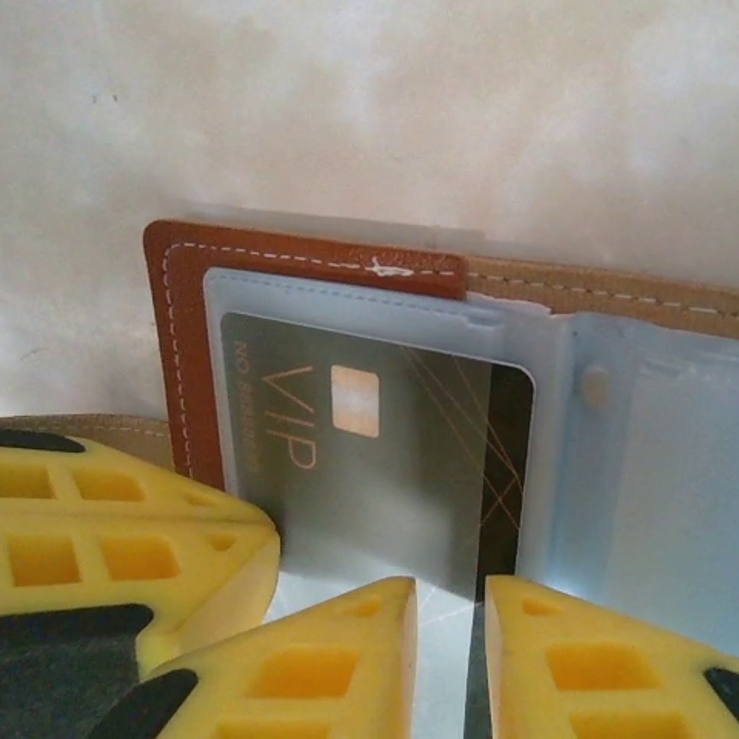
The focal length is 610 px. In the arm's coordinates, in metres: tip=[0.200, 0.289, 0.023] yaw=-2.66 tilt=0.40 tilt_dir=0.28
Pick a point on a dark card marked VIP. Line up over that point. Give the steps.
Dark card marked VIP: pixel (402, 462)
Where the gripper would land: (472, 569)
Offset right in the picture ≈ -0.012 m
Offset up in the picture ≈ 0.018 m
Picture right, in the arm's axes = (cos(yaw), sin(yaw)) = (cos(-2.66), sin(-2.66)) = (-0.886, -0.463)
Picture up, in the arm's axes = (-sin(yaw), cos(yaw)) = (0.463, -0.886)
Move = offset right × picture right + offset up × picture up = -0.012 × (-0.886, -0.463) + 0.018 × (0.463, -0.886) = (0.019, -0.010) m
New position = tip + move = (0.200, 0.289) + (0.019, -0.010) = (0.219, 0.279) m
Length of the move = √(0.019² + (-0.010)²) = 0.021 m
Already lined up (within 0.02 m)? 0.021 ≥ 0.02, so no
